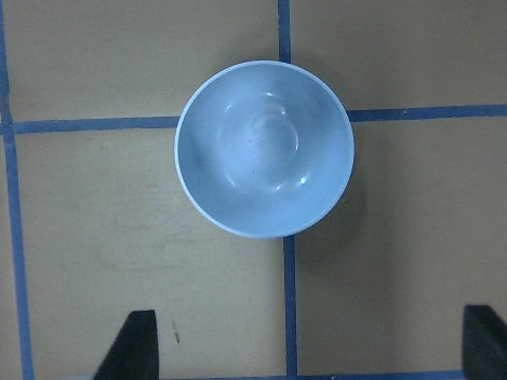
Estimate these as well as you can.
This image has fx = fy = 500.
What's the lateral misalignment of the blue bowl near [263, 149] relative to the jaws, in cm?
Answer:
1.8 cm left, roughly.
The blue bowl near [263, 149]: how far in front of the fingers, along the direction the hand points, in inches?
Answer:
Estimated 10.8 in.
